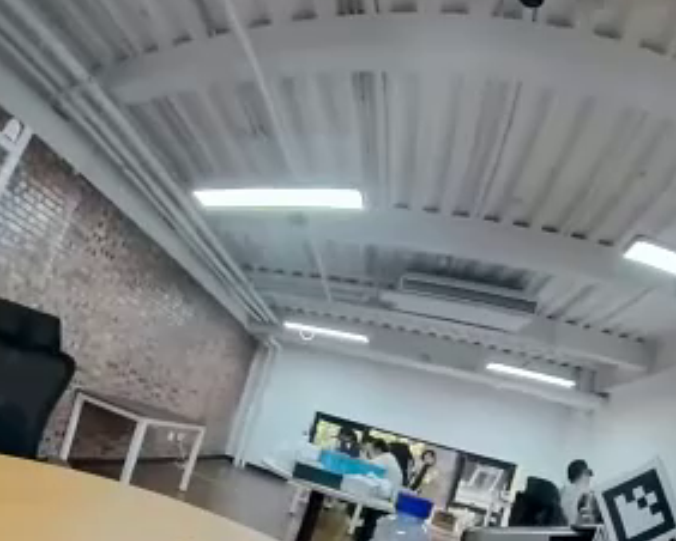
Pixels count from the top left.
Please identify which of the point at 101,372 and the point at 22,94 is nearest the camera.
The point at 22,94
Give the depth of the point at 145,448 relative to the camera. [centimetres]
323 centimeters
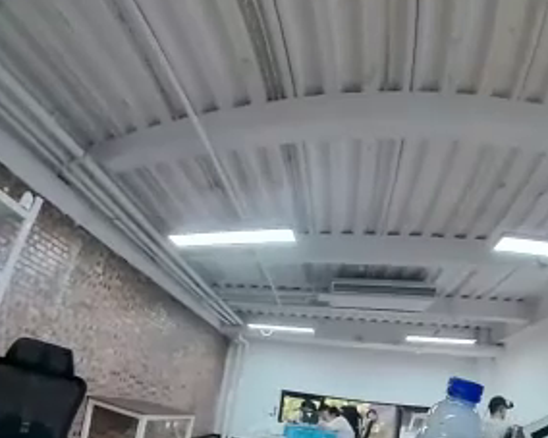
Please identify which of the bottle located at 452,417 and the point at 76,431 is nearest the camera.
The bottle located at 452,417
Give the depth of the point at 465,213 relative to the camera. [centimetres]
269 centimeters
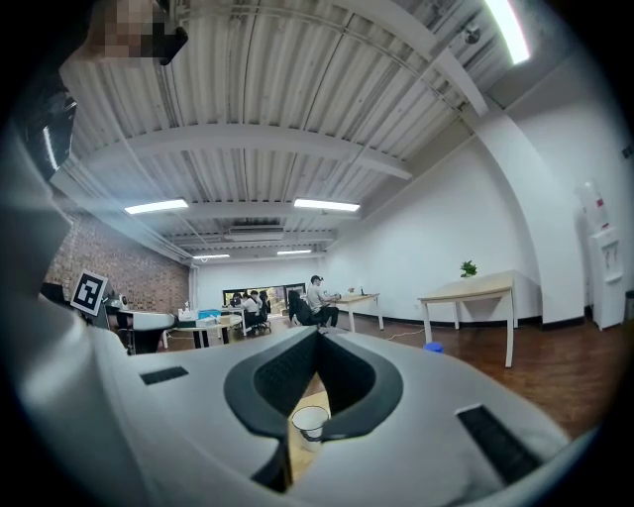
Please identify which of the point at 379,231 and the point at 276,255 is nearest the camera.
The point at 379,231
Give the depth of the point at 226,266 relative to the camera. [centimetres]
463 centimeters
